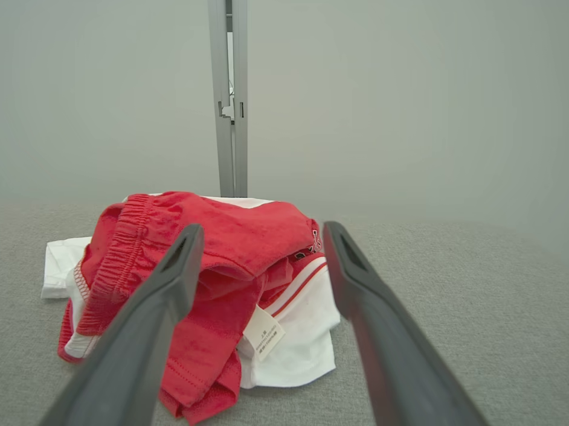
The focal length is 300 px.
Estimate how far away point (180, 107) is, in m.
0.733
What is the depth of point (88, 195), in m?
0.880
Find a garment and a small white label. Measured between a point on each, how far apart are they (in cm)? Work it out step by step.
Garment: at (261, 238), depth: about 20.6 cm
Small white label: at (264, 333), depth: about 21.1 cm
Gap in the image plane: about 6.8 cm
Depth gap = 21.1 - 20.6 = 0.5 cm
Straight-line distance = sqrt(gap in the image plane^2 + depth gap^2) = sqrt(6.8^2 + 0.5^2) = 6.8 cm
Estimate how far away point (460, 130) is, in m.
0.678
